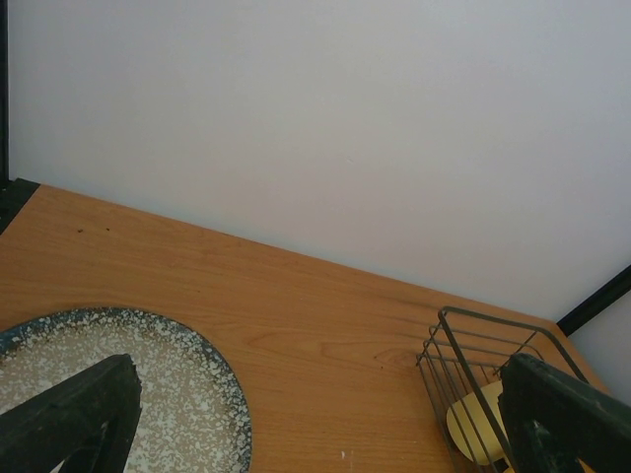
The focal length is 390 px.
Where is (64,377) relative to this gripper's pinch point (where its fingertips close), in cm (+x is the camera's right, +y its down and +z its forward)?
(-23.6, 9.8, 26.5)

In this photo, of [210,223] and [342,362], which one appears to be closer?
[342,362]

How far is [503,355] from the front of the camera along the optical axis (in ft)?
2.415

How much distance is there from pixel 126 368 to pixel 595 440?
3.71 inches

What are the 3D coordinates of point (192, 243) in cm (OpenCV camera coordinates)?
(-18.3, 0.9, 58.9)

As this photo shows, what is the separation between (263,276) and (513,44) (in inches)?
19.10

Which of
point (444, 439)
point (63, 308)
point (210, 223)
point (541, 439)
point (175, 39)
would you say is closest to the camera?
point (541, 439)

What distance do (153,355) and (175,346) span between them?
0.025m

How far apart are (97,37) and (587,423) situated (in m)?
0.564

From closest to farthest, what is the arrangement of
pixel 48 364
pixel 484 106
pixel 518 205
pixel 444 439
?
pixel 48 364
pixel 444 439
pixel 484 106
pixel 518 205

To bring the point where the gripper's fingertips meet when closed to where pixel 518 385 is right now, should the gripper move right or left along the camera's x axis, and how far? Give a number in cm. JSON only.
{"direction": "right", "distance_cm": 4.5}

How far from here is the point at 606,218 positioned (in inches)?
29.54

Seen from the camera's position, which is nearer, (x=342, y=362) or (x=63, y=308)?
(x=63, y=308)

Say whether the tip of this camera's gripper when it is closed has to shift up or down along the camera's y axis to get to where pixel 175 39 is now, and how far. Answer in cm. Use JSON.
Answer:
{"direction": "up", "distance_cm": 27.6}

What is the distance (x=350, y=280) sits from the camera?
27.65 inches

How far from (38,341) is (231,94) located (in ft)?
1.189

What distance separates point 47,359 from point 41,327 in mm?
33

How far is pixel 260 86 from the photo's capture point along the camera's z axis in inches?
20.19

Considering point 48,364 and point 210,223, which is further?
point 210,223

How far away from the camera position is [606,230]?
0.772m

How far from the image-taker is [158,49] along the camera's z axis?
47.1 cm

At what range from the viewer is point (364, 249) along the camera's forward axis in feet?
2.353

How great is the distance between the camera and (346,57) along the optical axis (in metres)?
0.504

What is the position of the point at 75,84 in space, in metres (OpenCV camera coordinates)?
(-0.300, -0.194, 0.483)

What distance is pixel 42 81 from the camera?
47.7cm

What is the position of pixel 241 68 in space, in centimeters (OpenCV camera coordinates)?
(-9.2, -21.9, 49.7)

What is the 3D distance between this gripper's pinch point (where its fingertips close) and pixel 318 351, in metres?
0.462
